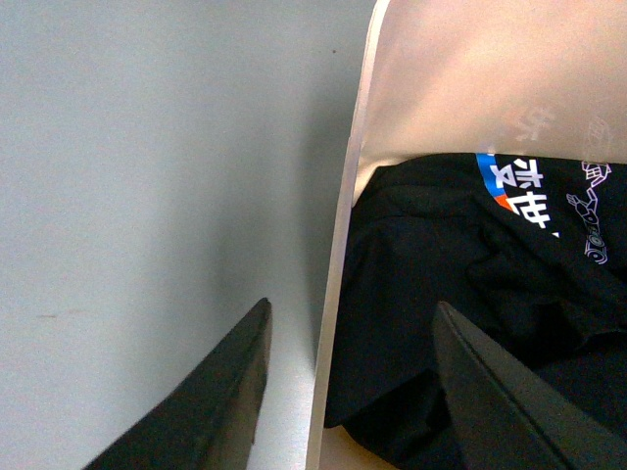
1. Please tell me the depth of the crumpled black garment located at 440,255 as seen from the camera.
0.273 metres
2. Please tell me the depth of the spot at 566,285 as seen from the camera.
0.265 metres
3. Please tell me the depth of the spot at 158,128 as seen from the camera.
0.332 metres
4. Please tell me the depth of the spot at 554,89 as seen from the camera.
0.192 metres
